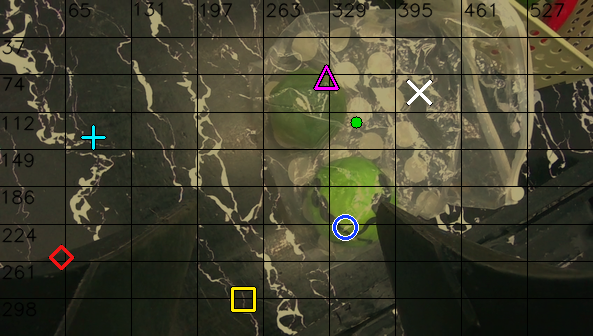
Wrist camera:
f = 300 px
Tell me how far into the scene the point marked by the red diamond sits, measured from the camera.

about 0.076 m

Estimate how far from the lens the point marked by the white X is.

about 0.346 m

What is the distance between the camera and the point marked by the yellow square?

about 0.298 m

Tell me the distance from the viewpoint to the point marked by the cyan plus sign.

about 0.281 m

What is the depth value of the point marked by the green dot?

about 0.330 m

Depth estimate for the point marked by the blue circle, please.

about 0.244 m

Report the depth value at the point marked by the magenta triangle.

about 0.272 m

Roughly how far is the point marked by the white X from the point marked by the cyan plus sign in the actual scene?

about 0.345 m

